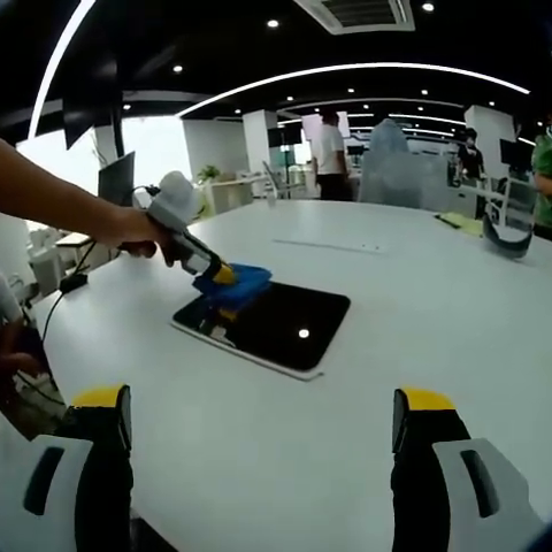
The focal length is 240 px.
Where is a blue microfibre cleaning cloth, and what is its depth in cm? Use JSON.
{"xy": [230, 298], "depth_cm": 35.9}
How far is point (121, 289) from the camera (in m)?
0.487
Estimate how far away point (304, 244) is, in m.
0.570
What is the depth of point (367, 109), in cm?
454.8
